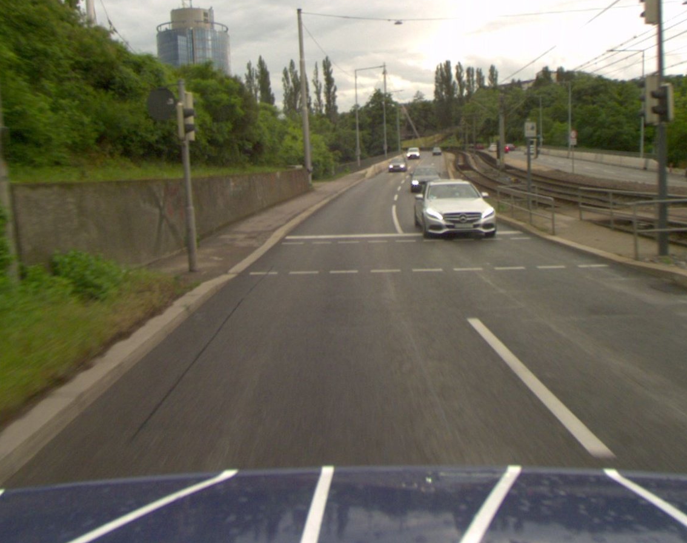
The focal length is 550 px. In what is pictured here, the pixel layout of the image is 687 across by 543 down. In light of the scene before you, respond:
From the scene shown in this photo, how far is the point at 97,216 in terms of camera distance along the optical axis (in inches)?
340

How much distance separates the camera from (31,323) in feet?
17.5

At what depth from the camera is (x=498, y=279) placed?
9.61 meters

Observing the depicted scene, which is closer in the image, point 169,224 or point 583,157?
point 169,224

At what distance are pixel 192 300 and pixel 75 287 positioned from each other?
153 centimetres

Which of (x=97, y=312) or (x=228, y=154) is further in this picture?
(x=228, y=154)

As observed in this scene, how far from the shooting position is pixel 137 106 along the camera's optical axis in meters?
14.7

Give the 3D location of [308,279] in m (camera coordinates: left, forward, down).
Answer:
(0.63, 9.66, 0.10)

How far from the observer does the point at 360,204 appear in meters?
27.4

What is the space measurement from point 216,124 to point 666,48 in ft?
52.5

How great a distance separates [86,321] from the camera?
6257 mm

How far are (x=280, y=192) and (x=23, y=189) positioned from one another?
17872 mm

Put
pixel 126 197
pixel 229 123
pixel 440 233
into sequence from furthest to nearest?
pixel 229 123 → pixel 440 233 → pixel 126 197

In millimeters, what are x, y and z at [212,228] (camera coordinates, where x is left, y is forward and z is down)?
(3637, 15106, -1239)

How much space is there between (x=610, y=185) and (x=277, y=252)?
25092 mm

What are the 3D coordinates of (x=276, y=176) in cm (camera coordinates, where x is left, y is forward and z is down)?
(311, 2464, -437)

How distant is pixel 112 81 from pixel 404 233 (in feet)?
31.4

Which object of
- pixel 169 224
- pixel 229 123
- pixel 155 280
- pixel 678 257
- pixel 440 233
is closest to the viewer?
pixel 155 280

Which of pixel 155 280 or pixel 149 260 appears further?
pixel 149 260

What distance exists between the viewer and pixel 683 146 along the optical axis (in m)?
45.0

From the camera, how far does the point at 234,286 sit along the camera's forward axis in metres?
9.21

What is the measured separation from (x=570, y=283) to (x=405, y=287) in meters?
2.67

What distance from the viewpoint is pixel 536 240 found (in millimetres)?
14094
